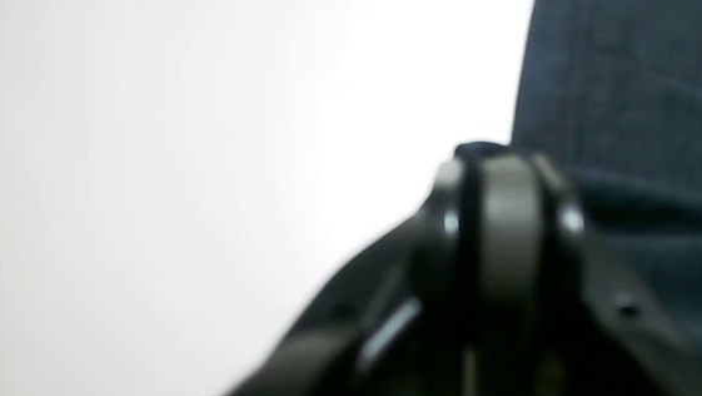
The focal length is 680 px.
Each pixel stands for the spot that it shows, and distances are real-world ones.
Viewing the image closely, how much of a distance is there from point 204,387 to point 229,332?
15 mm

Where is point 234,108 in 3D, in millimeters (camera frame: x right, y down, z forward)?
(-33, -26, 215)

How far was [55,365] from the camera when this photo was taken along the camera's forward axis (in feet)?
0.574

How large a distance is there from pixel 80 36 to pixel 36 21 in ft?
0.047

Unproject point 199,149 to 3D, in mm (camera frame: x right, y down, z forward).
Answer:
(-41, -13, 207)

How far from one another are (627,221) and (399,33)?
0.318ft

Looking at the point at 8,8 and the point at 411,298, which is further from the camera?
the point at 8,8

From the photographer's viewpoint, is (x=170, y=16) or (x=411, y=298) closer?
(x=411, y=298)

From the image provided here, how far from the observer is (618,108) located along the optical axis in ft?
0.707

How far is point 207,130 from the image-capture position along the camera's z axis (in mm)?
210

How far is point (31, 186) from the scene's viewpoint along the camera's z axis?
201mm

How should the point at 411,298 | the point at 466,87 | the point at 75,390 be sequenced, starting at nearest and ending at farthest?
the point at 411,298 < the point at 75,390 < the point at 466,87

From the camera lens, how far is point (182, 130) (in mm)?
210

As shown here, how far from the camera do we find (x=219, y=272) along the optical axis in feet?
0.612

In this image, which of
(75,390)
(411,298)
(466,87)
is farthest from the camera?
(466,87)

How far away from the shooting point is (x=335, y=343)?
0.081m

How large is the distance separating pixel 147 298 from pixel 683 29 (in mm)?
199

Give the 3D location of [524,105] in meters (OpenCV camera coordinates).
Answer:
(0.056, -0.030, 0.216)

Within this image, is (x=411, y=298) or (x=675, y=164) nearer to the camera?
(x=411, y=298)

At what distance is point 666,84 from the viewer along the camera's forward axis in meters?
0.221

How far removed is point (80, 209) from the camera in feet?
0.647

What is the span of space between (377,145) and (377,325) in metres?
0.126
